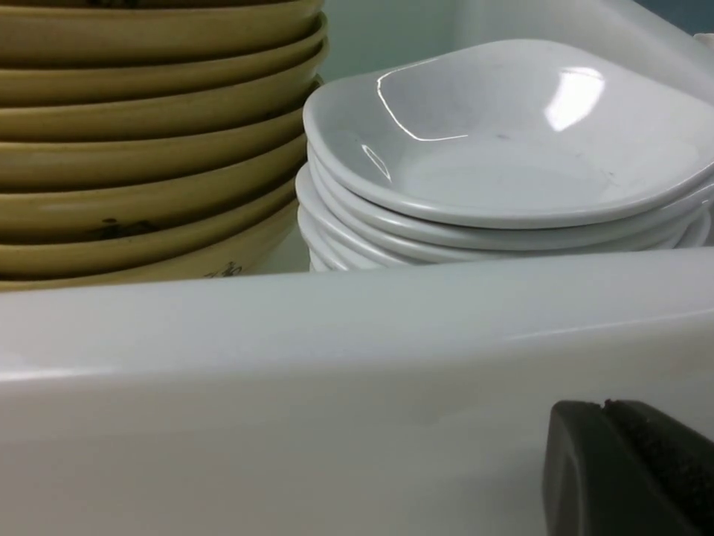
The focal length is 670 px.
<question>Report the depth value at the spot at (570, 399). [m]</question>
<answer>0.133 m</answer>
<question>At what distance from the camera does the spot at (255, 186) appear in m?</question>
<answer>0.283 m</answer>
<question>Is the gap between the camera and the spot at (174, 234) smaller than 0.5 m?</question>
<answer>yep</answer>
<question>Work out how far the spot at (605, 276) is from the spot at (514, 117). [m]</question>
<answer>0.136 m</answer>
<question>Say the depth of the spot at (514, 117). [m]</question>
<answer>0.258 m</answer>
<question>Estimate the camera's range to the spot at (680, 368). [m]</question>
<answer>0.132 m</answer>
